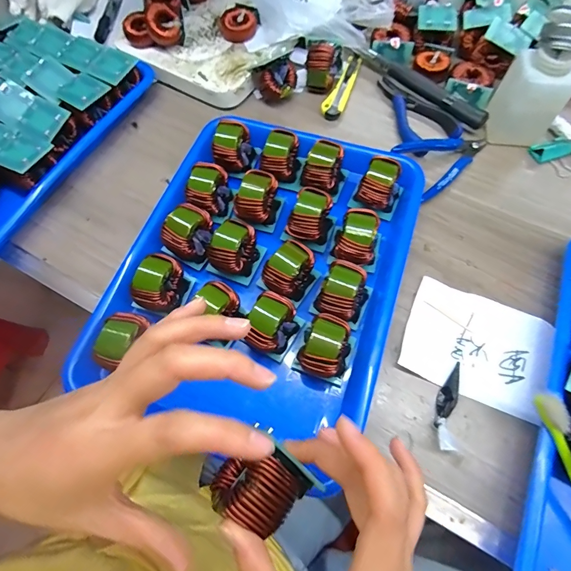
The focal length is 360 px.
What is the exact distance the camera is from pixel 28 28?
46.7cm

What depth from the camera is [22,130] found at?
39.7cm

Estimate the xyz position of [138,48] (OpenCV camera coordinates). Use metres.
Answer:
(-0.194, -0.312, 0.479)

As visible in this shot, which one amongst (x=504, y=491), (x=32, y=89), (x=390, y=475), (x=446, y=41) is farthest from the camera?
(x=446, y=41)

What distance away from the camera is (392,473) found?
0.500 feet

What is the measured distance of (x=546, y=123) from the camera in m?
0.39

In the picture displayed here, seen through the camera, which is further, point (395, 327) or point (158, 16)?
point (158, 16)

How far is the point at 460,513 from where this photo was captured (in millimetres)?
273

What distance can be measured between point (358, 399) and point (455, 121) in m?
0.35

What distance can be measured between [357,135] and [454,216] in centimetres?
15.4

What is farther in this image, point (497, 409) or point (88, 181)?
point (88, 181)

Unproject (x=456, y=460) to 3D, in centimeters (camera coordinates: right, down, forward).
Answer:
(13.7, 13.9, 29.1)

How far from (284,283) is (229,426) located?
0.18m

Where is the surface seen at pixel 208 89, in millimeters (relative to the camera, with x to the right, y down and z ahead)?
(-94, -240, 445)

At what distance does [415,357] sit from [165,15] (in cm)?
49.8

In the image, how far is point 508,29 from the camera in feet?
1.40

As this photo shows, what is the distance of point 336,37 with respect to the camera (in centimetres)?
44.9

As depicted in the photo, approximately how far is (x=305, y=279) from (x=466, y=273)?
16.0 cm

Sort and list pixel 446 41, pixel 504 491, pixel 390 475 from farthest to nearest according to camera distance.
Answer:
pixel 446 41 > pixel 504 491 > pixel 390 475

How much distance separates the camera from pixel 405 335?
0.33 m

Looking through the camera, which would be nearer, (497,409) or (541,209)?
(497,409)

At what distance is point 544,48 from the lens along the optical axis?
35.4 centimetres

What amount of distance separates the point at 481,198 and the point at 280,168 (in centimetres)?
22.2
